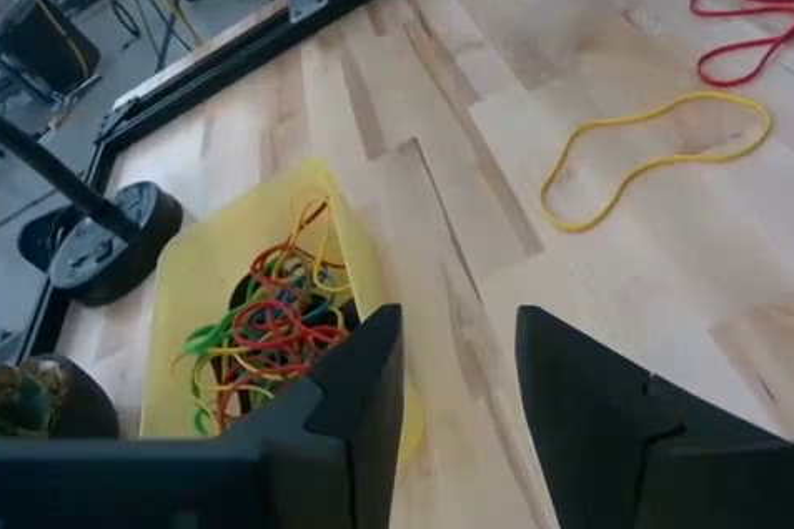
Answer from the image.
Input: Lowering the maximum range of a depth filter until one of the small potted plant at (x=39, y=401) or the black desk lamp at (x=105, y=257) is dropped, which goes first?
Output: the black desk lamp
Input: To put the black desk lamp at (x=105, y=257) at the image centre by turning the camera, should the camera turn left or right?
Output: left
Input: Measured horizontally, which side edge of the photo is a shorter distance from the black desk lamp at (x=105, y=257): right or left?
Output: left
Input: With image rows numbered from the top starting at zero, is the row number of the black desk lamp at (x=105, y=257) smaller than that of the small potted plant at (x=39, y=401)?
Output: yes
